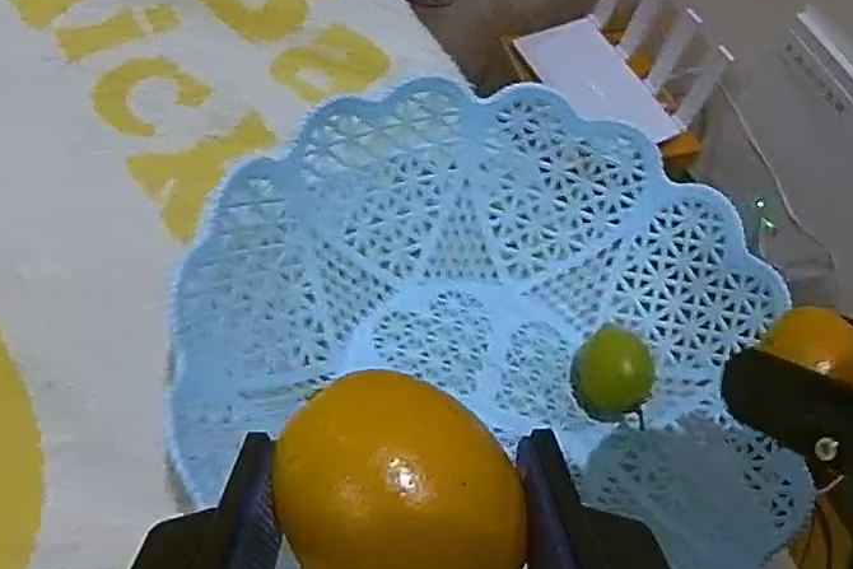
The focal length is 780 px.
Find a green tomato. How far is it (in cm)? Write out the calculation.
Location: (615, 369)
Endpoints: (581, 405), (643, 343)
Size in the image = √((643 − 581)² + (405 − 343)²) = 88 px
Physical size ≈ 3.2 cm
Distance = focal length × physical size / size in the image = 780 × 3.2 / 88 = 28.4 cm
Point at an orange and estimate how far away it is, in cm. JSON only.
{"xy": [396, 495], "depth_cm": 10.2}
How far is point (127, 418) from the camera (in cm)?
25.2
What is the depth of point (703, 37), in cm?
90.4
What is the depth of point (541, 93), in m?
0.28
